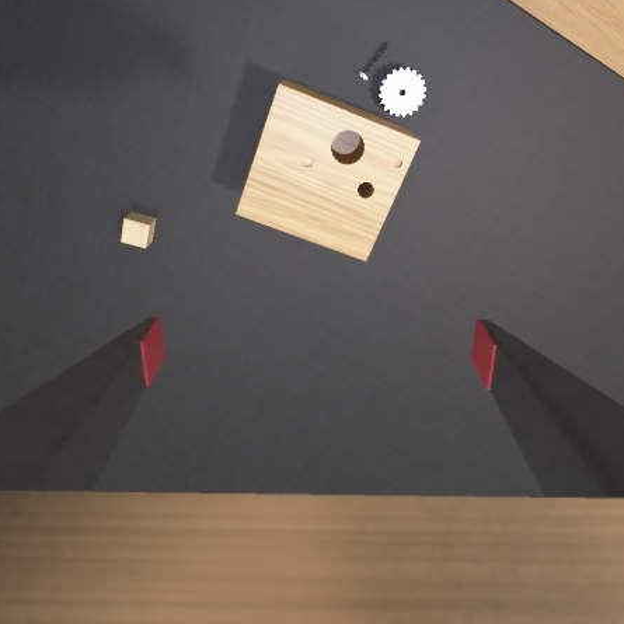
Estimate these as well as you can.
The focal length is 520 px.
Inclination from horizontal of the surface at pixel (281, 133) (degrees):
0
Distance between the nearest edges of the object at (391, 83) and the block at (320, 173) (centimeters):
0.7
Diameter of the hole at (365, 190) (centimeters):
1.3
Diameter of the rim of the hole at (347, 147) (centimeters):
2.5
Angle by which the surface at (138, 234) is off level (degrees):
0
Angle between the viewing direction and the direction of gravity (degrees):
27
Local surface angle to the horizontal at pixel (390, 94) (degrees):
2
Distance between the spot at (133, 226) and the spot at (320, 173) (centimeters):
18.5
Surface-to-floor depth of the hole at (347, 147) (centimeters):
4.6
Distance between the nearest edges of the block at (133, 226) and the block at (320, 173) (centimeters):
9.0
